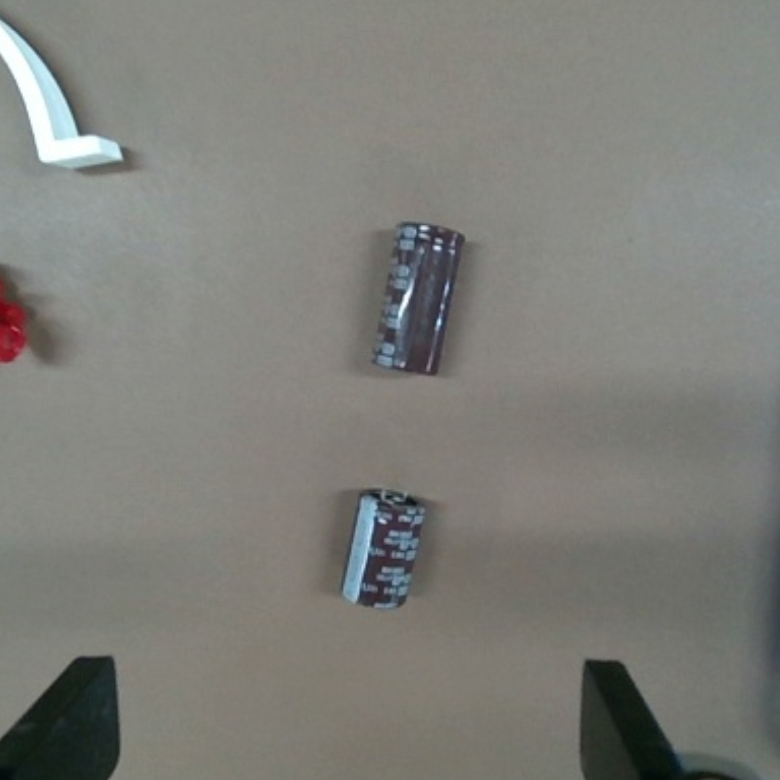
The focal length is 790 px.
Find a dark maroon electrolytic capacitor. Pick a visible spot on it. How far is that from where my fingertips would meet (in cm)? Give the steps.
Where the fingertips would meet: at (349, 702), depth ≈ 16.4 cm
Dark maroon electrolytic capacitor: at (425, 254), depth ≈ 32.2 cm
Forward = object depth - fingertip depth = 32.2 - 16.4 = 15.8 cm
Right of the fingertips ≈ 2.1 cm
Down from the fingertips ≈ -12.3 cm
Total distance = √(forward² + right² + down²) = √(15.8² + 2.1² + (-12.3)²) = 20.1 cm
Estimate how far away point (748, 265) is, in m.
0.357
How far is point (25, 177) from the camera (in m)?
0.341
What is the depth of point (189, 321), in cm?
35.0
